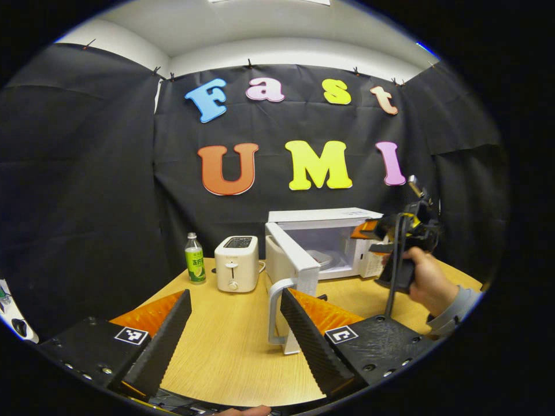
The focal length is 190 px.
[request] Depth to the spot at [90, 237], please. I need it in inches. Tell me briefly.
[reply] The camera is 18.1 inches from the spot at [90, 237].
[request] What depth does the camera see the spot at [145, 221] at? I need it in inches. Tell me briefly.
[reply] It's 29.3 inches away.
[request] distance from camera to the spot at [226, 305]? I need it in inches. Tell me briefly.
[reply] That's 16.5 inches.
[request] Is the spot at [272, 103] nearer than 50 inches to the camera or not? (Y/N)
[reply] Y
